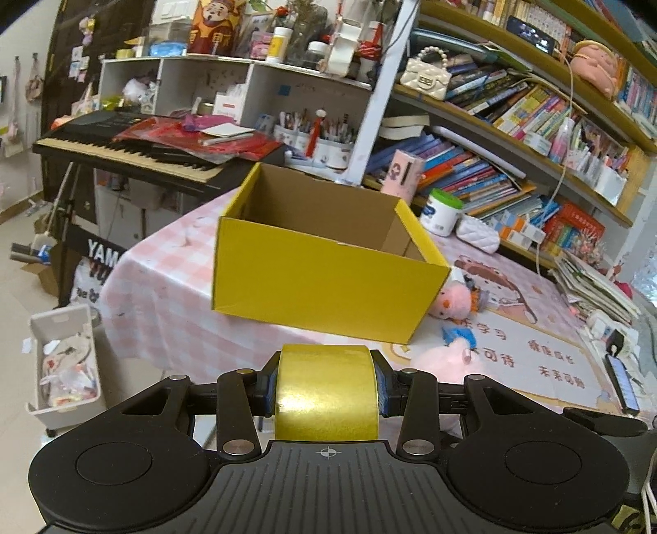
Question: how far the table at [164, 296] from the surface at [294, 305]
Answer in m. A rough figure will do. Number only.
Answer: 0.19

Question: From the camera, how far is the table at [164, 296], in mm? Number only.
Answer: 375

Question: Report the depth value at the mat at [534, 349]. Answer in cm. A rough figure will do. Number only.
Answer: 46

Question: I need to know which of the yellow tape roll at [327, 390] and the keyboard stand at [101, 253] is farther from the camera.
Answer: keyboard stand

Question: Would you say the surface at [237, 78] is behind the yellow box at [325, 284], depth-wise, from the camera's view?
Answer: yes

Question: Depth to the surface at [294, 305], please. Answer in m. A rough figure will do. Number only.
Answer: 0.33

